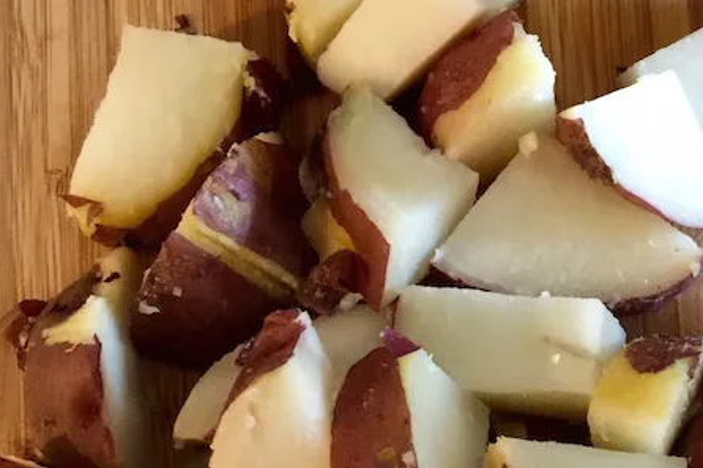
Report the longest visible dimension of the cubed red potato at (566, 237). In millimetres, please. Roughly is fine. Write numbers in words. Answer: forty-two millimetres
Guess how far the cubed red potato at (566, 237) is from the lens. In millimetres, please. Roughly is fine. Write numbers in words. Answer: three hundred twenty-seven millimetres
